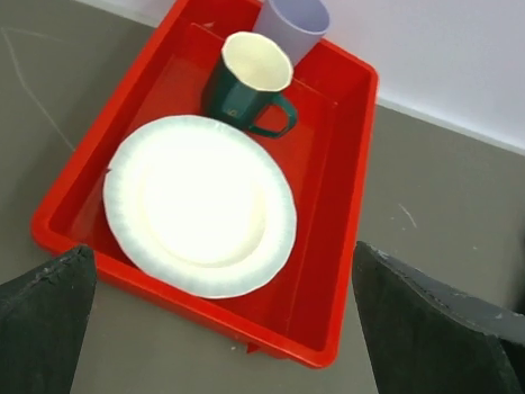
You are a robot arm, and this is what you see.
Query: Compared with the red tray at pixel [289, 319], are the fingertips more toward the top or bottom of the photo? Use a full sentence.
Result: The fingertips are nearer the top of the photo than the red tray at pixel [289, 319].
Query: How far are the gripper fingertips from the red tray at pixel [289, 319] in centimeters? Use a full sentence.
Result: The distance separating the red tray at pixel [289, 319] from the fingertips is 35.2 cm.
